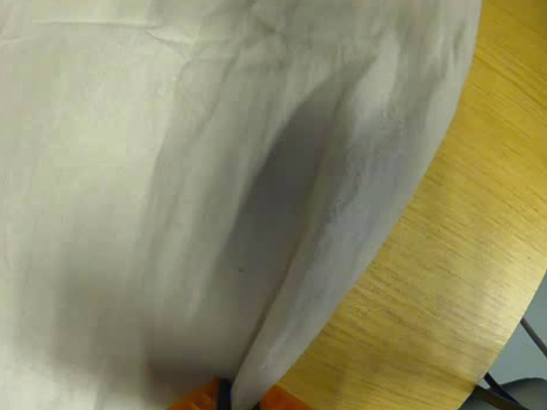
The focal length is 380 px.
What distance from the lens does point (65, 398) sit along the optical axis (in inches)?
4.99

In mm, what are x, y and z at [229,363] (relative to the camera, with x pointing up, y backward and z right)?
(-68, -130, -16)

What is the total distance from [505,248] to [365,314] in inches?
2.60

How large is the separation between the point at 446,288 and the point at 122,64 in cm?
15.7

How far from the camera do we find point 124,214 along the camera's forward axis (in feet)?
0.42

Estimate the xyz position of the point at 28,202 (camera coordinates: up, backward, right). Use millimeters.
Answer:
(3, -125, -95)

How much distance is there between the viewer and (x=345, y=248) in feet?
0.42

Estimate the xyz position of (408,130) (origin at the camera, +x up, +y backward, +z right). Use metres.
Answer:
(0.031, -0.128, 0.049)

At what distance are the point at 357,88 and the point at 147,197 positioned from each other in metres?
0.09

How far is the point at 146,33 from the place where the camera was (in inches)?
4.98

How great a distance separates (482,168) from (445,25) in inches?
2.70

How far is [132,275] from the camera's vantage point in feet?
0.42

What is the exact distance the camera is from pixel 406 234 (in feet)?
0.42

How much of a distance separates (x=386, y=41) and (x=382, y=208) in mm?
73

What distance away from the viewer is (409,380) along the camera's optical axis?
13.0 cm

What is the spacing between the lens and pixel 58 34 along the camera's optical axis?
125mm

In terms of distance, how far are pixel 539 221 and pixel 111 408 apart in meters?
0.20

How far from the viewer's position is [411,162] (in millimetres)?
128
